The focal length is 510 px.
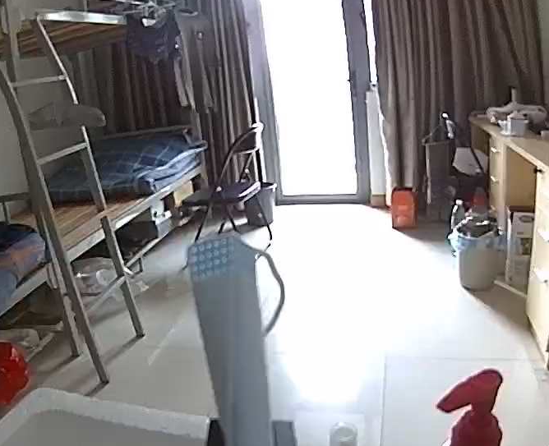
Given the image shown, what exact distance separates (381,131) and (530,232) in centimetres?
155.0

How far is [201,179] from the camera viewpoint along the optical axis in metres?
3.617

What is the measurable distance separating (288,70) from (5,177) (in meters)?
2.111

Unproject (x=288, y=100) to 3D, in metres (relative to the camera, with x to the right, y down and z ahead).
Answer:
(0.106, -0.920, 3.704)

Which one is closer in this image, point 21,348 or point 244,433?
point 244,433

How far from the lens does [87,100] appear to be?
3.647 m

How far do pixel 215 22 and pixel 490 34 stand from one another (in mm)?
1924

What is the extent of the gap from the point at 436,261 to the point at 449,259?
0.249 ft

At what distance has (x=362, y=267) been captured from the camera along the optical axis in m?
2.692

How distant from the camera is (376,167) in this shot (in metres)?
3.687

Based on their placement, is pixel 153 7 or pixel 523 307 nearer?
pixel 523 307

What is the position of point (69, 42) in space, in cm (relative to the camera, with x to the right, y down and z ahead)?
(-116.1, -109.5, 264.2)

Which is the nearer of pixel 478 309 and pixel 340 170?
pixel 478 309

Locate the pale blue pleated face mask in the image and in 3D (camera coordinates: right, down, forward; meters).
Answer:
[236,370], at (-0.008, 0.029, 0.097)

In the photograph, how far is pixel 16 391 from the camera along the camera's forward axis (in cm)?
156.3

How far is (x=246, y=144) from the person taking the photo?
288.6 centimetres

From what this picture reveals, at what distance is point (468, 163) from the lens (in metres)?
2.827

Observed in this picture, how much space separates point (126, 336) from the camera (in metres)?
2.136
